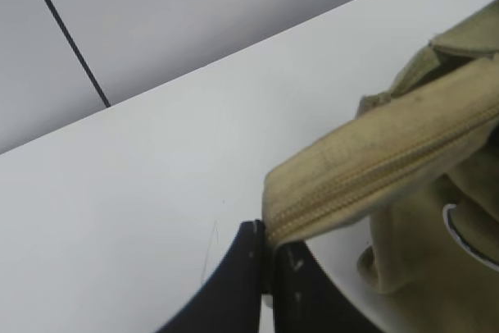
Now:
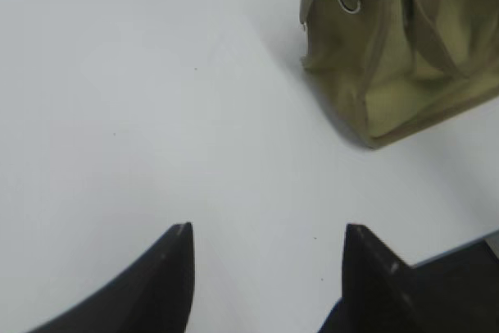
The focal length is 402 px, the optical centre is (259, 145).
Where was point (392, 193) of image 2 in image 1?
out of view
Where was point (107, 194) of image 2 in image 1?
out of view
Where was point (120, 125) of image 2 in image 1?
out of view
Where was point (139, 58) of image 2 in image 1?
[104, 280]
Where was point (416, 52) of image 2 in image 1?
out of view
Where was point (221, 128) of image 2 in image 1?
out of view
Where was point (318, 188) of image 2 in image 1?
out of view
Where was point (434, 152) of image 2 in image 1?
out of view
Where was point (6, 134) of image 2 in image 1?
out of view
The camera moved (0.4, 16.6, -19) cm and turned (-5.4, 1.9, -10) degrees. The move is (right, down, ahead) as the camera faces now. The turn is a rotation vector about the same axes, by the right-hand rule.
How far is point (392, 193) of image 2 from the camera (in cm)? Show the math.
In image 1: out of view, so can't triangulate
Depth by eye ~ 39.4 cm
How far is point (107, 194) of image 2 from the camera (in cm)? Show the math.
In image 1: out of view, so can't triangulate
Depth by eye ~ 40.6 cm
